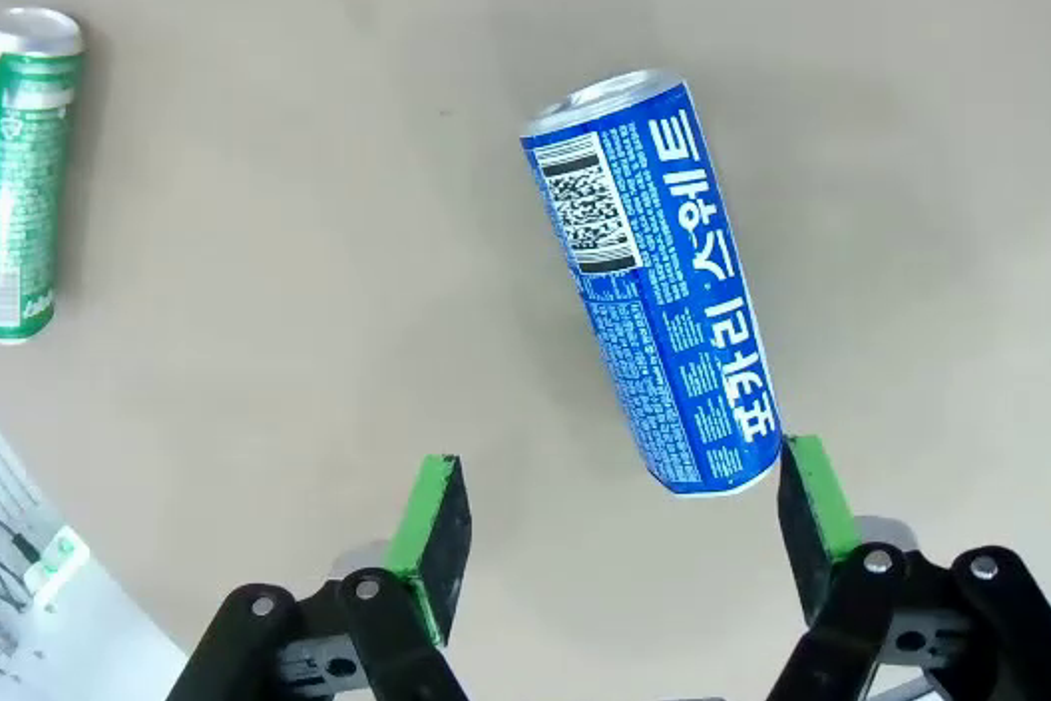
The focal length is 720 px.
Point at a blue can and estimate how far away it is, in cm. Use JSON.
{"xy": [657, 281], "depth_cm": 19.4}
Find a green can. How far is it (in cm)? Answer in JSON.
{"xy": [8, 202], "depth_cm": 21.0}
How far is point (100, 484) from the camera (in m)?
0.300
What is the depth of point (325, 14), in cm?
21.9
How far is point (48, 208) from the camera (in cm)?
22.9
